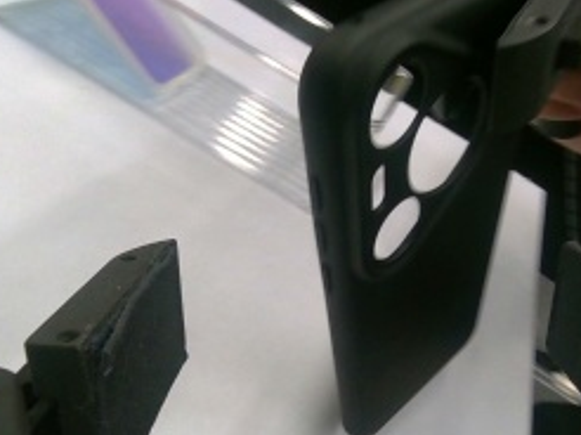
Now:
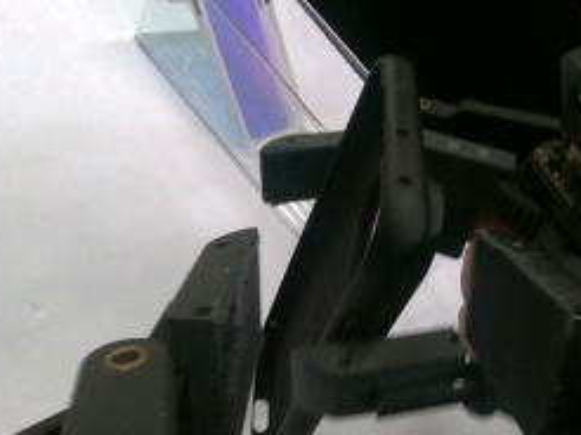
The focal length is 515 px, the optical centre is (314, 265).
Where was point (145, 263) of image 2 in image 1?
[83, 236]
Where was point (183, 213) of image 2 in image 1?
[108, 177]
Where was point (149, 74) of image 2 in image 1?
[18, 47]
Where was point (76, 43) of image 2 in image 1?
out of view
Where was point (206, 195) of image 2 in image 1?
[127, 153]
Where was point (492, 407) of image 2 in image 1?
moved
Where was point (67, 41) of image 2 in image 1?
out of view
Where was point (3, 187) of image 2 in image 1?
out of view
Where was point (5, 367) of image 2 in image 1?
out of view
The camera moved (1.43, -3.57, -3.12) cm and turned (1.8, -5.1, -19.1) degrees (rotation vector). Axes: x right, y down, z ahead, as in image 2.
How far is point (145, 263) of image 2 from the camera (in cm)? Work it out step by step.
Same point in image 1: (83, 236)
Lens distortion: small
Without the rotation = (83, 236) rotated by (-1.8, 5.1, 19.1) degrees = (154, 189)
Shift in y = 189 - 263 = -74 px
Pixels from centre = 189 - 265 = -76 px
Depth = (focal length * move down - pixels from centre * move ahead) / shift = (515 * (-3.57) - (-76) * (-3.12)) / (-74) = (-1838.55 - 237.12) / (-74) = -2075.67 / (-74) = 28.0 cm
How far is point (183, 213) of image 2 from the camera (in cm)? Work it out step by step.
Same point in image 1: (108, 177)
Lens distortion: small
Without the rotation = (108, 177) rotated by (-1.8, 5.1, 19.1) degrees = (195, 143)
Shift in y = 143 - 213 = -70 px
Pixels from centre = 143 - 265 = -122 px
Depth = (focal length * move down - pixels from centre * move ahead) / shift = (515 * (-3.57) - (-122) * (-3.12)) / (-70) = (-1838.55 - 380.64) / (-70) = -2219.19 / (-70) = 31.7 cm
